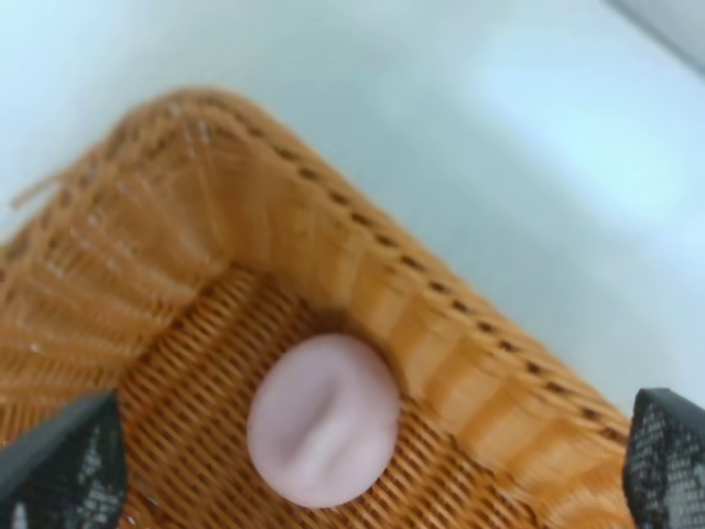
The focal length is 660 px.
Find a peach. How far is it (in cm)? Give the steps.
Pixel: (323, 420)
Edges: (265, 481), (384, 362)
Size in pixels = √((384 − 265)² + (481 − 362)²) = 168 px
Physical size ≈ 7.1 cm
Depth = focal length × physical size / size in pixels = 660 × 7.1 / 168 = 27.9 cm
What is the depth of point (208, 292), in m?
0.31
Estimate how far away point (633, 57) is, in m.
0.34
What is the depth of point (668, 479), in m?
0.10
